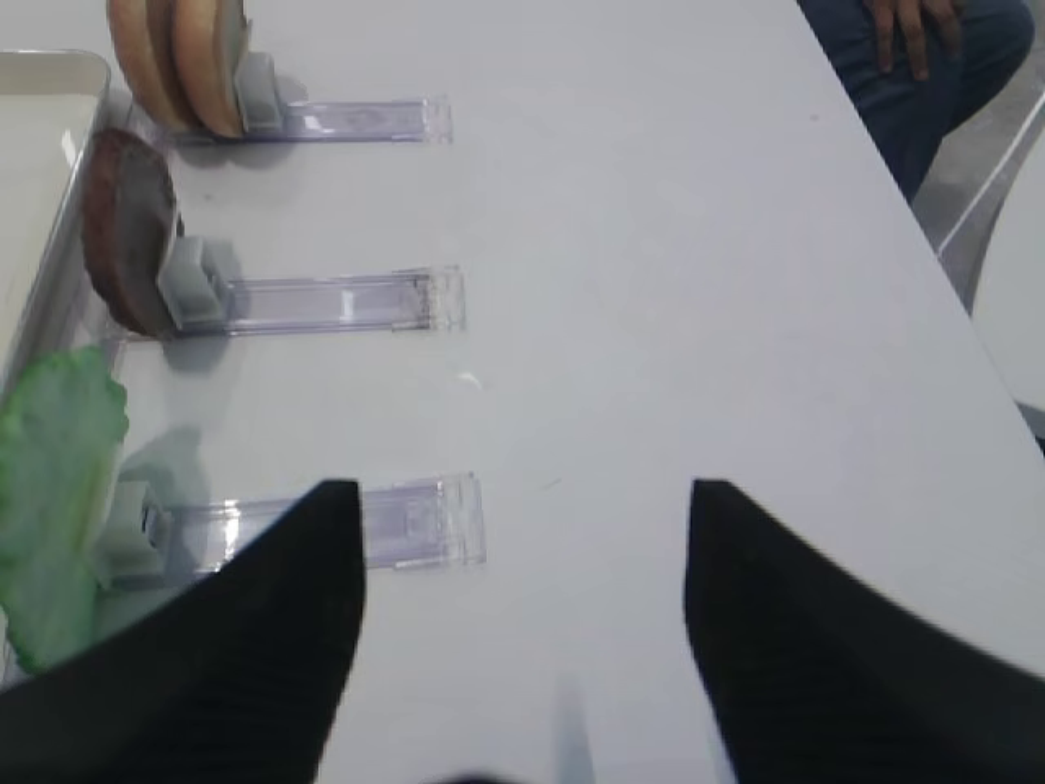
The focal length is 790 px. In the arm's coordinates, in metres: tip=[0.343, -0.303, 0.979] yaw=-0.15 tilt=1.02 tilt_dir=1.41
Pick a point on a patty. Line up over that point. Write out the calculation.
Patty: at (126, 229)
Spot straight below the gripper: (504, 780)
Offset right in the image ~ -0.160 m
Offset up in the image ~ 0.188 m
Image right, in the arm's axes = (cos(yaw), sin(yaw)) = (cos(-0.15), sin(-0.15)) = (0.989, -0.149)
Image up, in the arm's axes = (-sin(yaw), cos(yaw)) = (0.149, 0.989)
Move = offset right * image right + offset up * image up = -0.160 * (0.989, -0.149) + 0.188 * (0.149, 0.989) = (-0.130, 0.210) m
New position = tip + move = (0.343, -0.303) + (-0.130, 0.210) = (0.213, -0.093) m
Length of the move = sqrt((-0.130)**2 + 0.210**2) = 0.247 m
Lined up before moving (within 0.02 m)? 0.247 >= 0.02, so no
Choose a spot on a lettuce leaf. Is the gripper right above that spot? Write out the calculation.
Lettuce leaf: at (57, 474)
Spot straight below the gripper: (504, 780)
Offset right in the image ~ -0.150 m
Offset up in the image ~ 0.076 m
Image right, in the arm's axes = (cos(yaw), sin(yaw)) = (cos(-0.15), sin(-0.15)) = (0.989, -0.149)
Image up, in the arm's axes = (-sin(yaw), cos(yaw)) = (0.149, 0.989)
Move = offset right * image right + offset up * image up = -0.150 * (0.989, -0.149) + 0.076 * (0.149, 0.989) = (-0.137, 0.098) m
New position = tip + move = (0.343, -0.303) + (-0.137, 0.098) = (0.206, -0.205) m
Length of the move = sqrt((-0.137)**2 + 0.098**2) = 0.168 m
Lined up (within 0.02 m)? 0.168 >= 0.02, so no
